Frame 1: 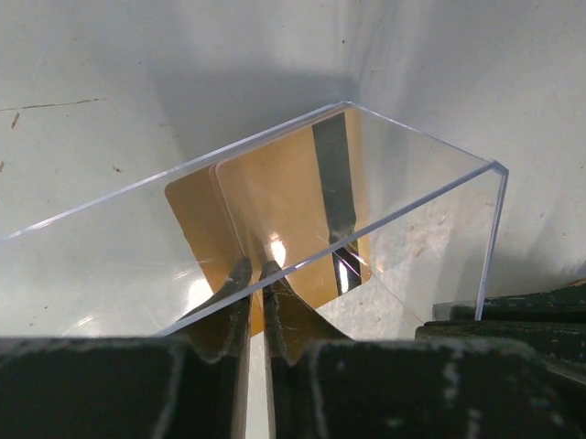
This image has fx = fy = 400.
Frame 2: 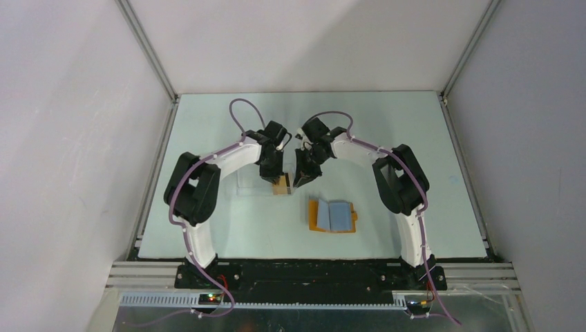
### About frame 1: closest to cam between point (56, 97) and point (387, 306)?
Point (56, 97)

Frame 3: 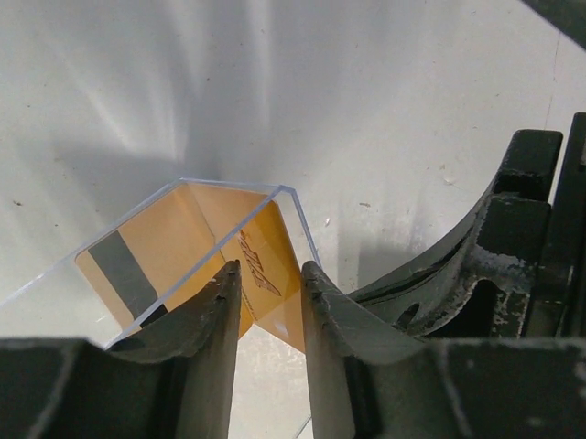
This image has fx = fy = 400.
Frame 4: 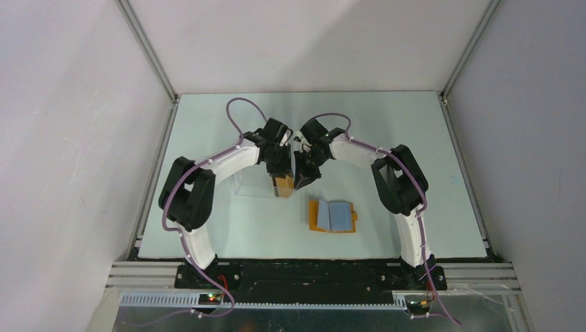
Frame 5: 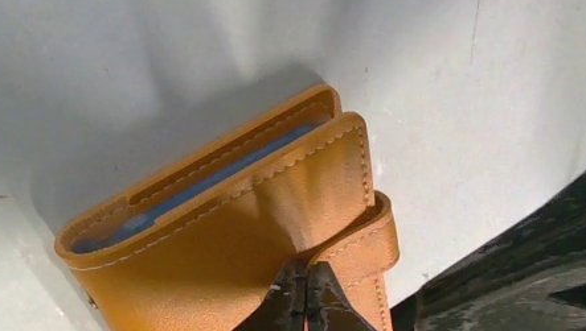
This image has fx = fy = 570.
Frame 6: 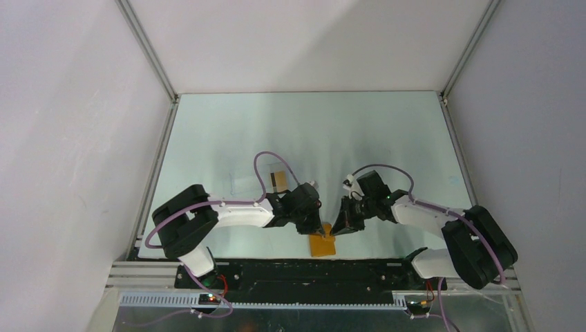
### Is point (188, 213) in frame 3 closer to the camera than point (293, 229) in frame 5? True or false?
False

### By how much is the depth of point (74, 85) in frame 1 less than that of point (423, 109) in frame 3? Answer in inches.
3.1 in

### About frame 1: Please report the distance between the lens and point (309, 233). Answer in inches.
6.4 in

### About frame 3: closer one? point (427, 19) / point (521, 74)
Point (427, 19)

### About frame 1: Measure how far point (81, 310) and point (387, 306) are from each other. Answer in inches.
6.0 in

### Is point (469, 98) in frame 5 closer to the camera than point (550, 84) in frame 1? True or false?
False

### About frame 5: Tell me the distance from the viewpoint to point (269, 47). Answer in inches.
5.2 in

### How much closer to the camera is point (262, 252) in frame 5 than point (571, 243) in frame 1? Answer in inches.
2.9 in

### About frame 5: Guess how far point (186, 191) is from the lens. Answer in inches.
5.0 in

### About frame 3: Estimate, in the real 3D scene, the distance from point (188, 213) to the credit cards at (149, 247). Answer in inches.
0.9 in

